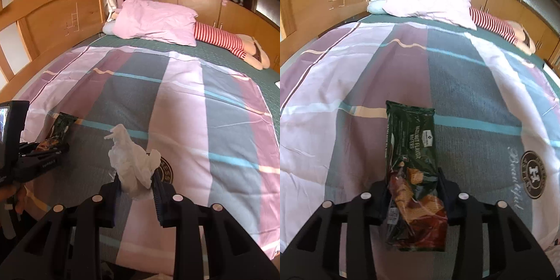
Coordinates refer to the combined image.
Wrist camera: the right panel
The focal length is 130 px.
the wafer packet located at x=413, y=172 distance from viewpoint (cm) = 9.8
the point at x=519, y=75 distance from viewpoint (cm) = 28.8
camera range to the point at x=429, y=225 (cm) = 6.7
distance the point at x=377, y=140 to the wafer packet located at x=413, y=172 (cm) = 6.1
